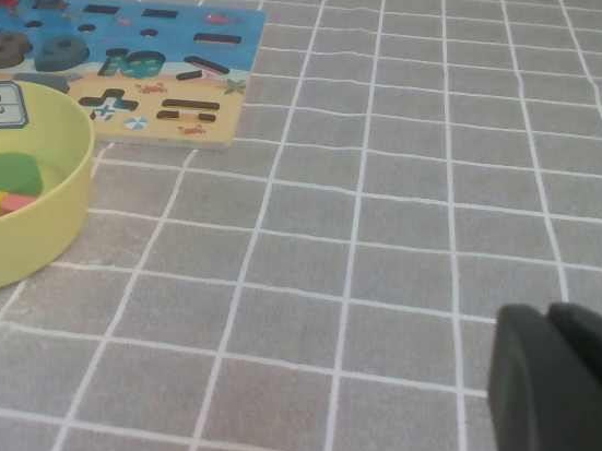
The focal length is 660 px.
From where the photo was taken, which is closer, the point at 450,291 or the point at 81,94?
the point at 450,291

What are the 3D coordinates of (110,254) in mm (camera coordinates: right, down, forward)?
(-90, 14, 311)

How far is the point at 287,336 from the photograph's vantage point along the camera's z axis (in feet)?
0.911

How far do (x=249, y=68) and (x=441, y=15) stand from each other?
173mm

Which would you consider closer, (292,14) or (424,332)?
(424,332)

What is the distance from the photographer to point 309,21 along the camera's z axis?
506 mm

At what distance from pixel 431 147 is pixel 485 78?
96mm

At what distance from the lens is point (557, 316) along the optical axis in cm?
10.9

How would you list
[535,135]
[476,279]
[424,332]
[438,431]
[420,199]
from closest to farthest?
[438,431] → [424,332] → [476,279] → [420,199] → [535,135]

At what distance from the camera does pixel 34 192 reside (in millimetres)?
333

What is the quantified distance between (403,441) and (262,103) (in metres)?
0.242

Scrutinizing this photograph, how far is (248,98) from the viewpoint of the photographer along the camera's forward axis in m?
0.420

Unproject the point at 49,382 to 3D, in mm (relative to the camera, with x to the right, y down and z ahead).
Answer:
(-98, 61, 257)

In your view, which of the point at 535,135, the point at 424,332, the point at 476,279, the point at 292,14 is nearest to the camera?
the point at 424,332

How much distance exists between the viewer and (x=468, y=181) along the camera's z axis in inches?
14.26

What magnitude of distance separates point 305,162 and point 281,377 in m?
0.145

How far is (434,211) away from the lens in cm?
34.2

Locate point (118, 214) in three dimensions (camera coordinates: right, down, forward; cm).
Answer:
(-9.2, -0.6, 33.3)

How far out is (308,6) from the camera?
0.526 metres

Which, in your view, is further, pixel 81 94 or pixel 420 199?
pixel 81 94

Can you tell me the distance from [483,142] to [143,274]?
0.213m

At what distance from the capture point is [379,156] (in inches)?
14.85

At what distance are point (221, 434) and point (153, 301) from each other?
7.3 cm
